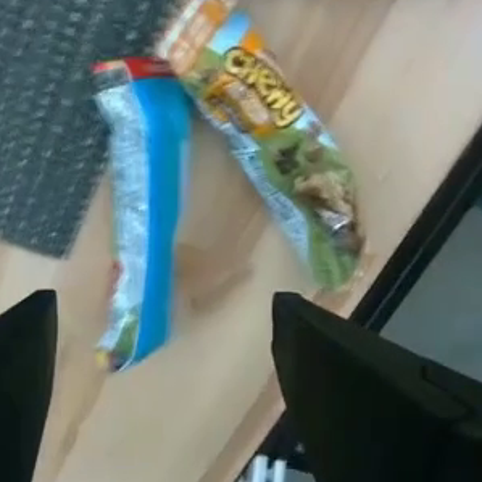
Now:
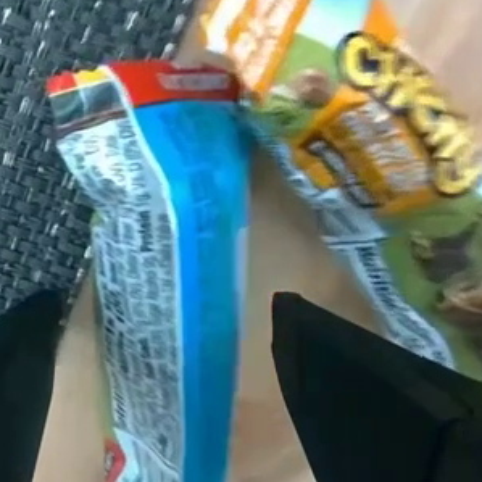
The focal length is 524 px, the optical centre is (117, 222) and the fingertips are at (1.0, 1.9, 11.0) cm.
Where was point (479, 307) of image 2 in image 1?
[309, 191]
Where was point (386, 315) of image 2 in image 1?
[269, 197]
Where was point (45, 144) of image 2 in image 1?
[85, 95]
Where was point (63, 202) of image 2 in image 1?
[94, 125]
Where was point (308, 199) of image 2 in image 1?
[217, 128]
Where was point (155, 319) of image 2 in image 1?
[138, 181]
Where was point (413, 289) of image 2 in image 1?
[276, 180]
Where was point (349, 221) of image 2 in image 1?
[240, 141]
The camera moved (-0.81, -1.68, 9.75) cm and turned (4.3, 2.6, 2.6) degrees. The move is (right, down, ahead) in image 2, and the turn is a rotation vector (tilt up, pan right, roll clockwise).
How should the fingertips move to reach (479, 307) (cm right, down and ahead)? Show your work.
Same point in image 1: (309, 191)
Lens distortion: small
Without the rotation = (309, 191) rotated by (-4.3, -2.6, -2.6) degrees = (281, 223)
Shift in x = 281 - 479 = -198 px
Pixels from centre = 281 - 117 = 164 px
Depth = (focal length * move right - pixels from centre * move ahead) / shift = (524 * (-0.81) - 164 * 9.75) / (-198) = (-424.44 - 1599) / (-198) = -2023.44 / (-198) = 10.2 cm
Right of the camera = (x - centre x) * depth / focal length = (479 - 117) * 10.2 / 524 = 7.0 cm
Down from the camera = (y - centre y) * depth / focal length = (307 - 222) * 10.2 / 524 = 1.7 cm
From the fingertips = (right, down, depth) - fingertips = (7.0, 1.7, 10.2) - (1.0, 1.9, 11.0) = (6.0, -0.2, -0.8) cm
Between the fingers? no
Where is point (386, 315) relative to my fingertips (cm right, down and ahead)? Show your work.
Same point in image 1: (269, 197)
Lens distortion: small
Without the rotation = (269, 197) rotated by (-4.3, -2.6, -2.6) degrees = (243, 230)
Shift in x = 243 - 386 = -143 px
Pixels from centre = 243 - 117 = 126 px
Depth = (focal length * move right - pixels from centre * move ahead) / shift = (524 * (-0.81) - 126 * 9.75) / (-143) = (-424.44 - 1228.5) / (-143) = -1652.94 / (-143) = 11.6 cm
Right of the camera = (x - centre x) * depth / focal length = (386 - 117) * 11.6 / 524 = 6.0 cm
Down from the camera = (y - centre y) * depth / focal length = (315 - 222) * 11.6 / 524 = 2.1 cm
From the fingertips = (right, down, depth) - fingertips = (6.0, 2.1, 11.6) - (1.0, 1.9, 11.0) = (5.0, 0.2, 0.6) cm
Between the fingers? maybe
